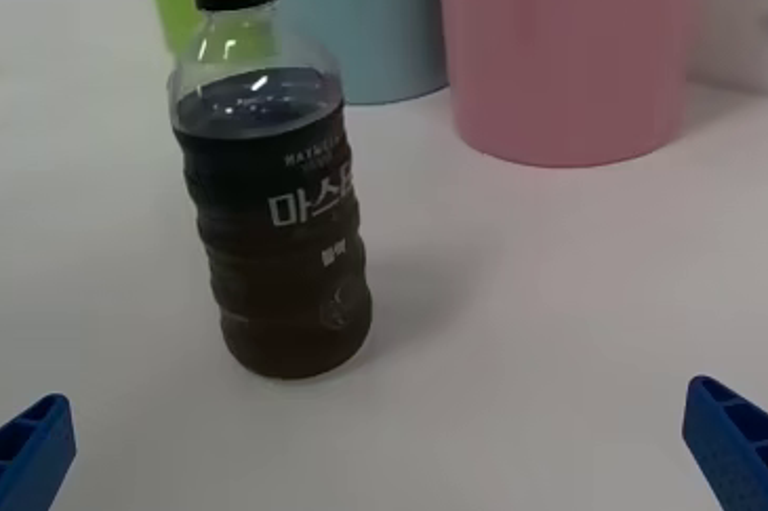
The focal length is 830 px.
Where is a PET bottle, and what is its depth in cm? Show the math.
Position in the image: (274, 173)
Edges: (183, 176), (347, 136)
Apparent size = sqrt((347 - 183)**2 + (176 - 136)**2) = 169 px
Physical size ~ 6.5 cm
Depth = focal length * physical size / apparent size = 830 * 6.5 / 169 = 31.9 cm
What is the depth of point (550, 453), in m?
0.31
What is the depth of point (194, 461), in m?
0.32
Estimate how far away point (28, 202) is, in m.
0.53
